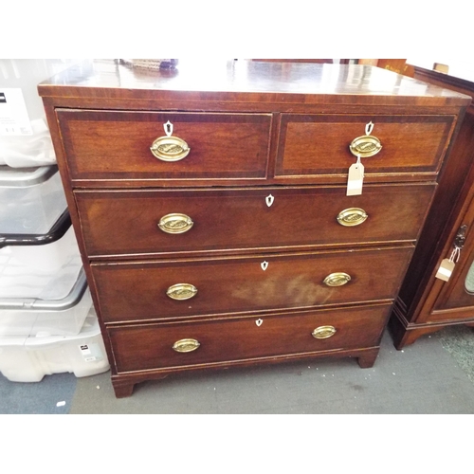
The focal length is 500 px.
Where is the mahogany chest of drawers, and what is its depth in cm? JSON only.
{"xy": [244, 205], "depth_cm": 127.5}
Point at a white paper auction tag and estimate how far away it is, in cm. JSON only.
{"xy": [355, 178], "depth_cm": 127.3}
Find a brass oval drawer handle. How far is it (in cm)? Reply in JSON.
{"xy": [170, 146], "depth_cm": 116.1}
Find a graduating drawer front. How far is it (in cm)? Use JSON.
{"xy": [248, 218], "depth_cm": 129.9}
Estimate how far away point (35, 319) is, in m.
1.591
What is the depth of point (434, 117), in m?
1.240
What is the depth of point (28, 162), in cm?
137.6
